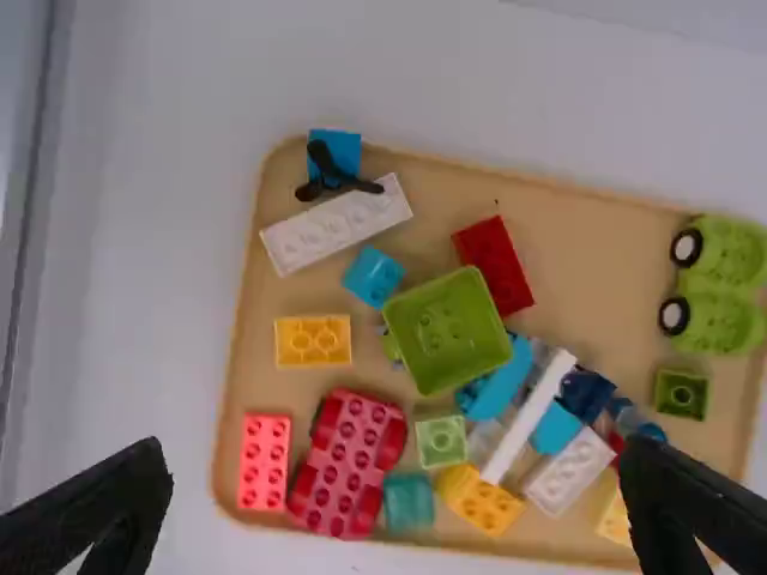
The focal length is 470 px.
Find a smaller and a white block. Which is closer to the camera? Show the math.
Smaller: pixel (374, 274), depth ≈ 28.8 cm
White block: pixel (563, 476), depth ≈ 32.8 cm
Comparison: 28.8 < 32.8
Closer to the camera: smaller
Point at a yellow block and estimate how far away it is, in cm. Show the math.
Position in the image: (309, 342)
Opposite edges: (276, 342), (350, 339)
Apparent size = √((350 - 276)² + (342 - 339)²) = 74 px
Physical size ≈ 4.7 cm
Distance = focal length · physical size / apparent size = 470 · 4.7 / 74 = 29.9 cm
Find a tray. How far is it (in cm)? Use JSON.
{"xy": [592, 248], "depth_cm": 33.3}
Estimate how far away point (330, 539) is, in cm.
33.3
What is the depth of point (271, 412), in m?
0.318
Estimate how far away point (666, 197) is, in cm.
33.9
